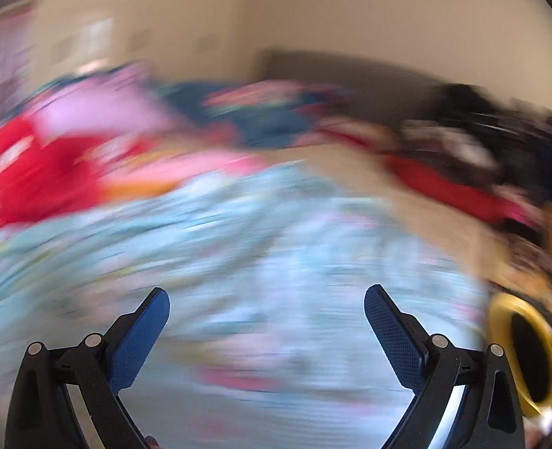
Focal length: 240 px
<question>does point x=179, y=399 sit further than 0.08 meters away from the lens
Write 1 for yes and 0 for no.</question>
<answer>1</answer>
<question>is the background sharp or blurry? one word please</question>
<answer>blurry</answer>
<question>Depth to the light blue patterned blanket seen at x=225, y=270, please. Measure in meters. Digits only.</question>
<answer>0.29</answer>
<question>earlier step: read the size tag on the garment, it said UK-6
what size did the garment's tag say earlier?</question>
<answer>the tag said UK-6.</answer>
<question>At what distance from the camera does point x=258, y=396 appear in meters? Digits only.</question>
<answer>0.17</answer>
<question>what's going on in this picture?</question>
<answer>a two-fingered black gripper is held in front of a messy bed covered with a light blue patterned blanket and piles of colorful fabric.</answer>
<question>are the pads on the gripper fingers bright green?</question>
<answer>no, they're dark blue</answer>
